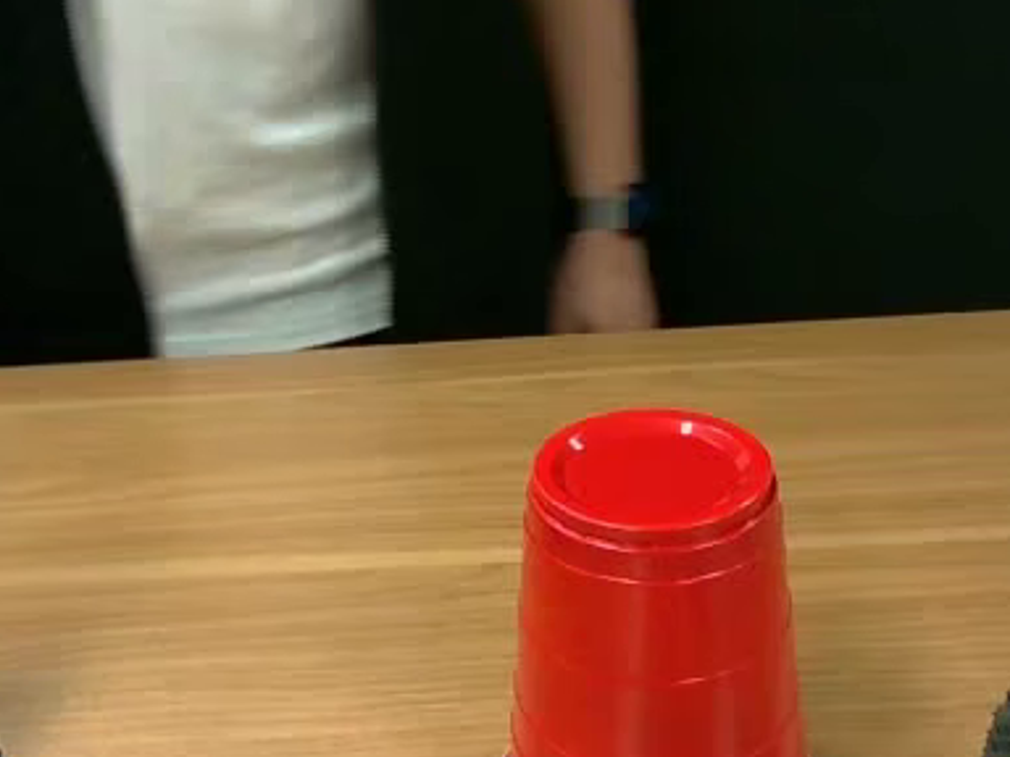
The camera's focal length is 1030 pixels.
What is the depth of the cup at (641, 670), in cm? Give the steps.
Physical size ~ 7.3 cm
Endpoints: (516, 670), (795, 670)
Size in the image = 795 - 516 = 279 px
Distance from the camera = focal length * physical size / size in the image = 1030 * 7.3 / 279 = 26.9 cm
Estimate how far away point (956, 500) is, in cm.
43.4
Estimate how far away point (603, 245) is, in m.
0.678
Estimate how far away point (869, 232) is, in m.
0.839
